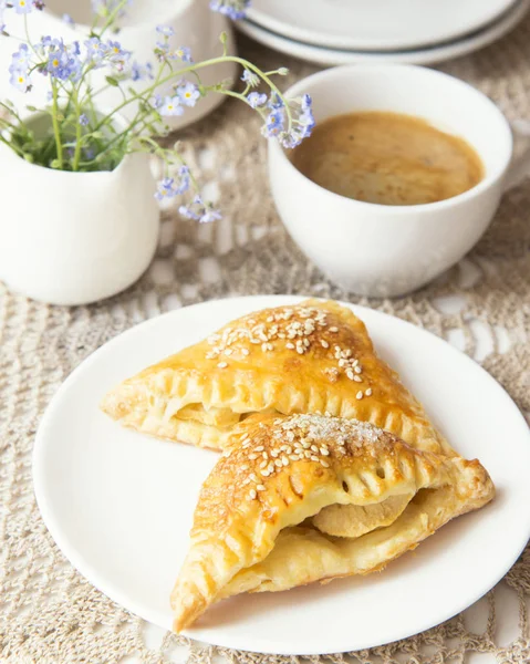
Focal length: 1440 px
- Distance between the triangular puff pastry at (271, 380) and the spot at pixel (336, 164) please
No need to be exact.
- 0.13 m
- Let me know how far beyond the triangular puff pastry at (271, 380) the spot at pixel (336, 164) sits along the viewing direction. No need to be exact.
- 0.09 m
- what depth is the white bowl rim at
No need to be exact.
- 0.63 m
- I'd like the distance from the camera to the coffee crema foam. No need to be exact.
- 0.62 m
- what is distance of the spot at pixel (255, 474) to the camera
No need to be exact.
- 0.49 m
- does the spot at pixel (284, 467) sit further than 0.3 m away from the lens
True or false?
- True
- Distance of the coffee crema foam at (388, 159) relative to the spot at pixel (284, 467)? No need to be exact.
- 0.19 m
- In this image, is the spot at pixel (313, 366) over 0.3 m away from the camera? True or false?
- True
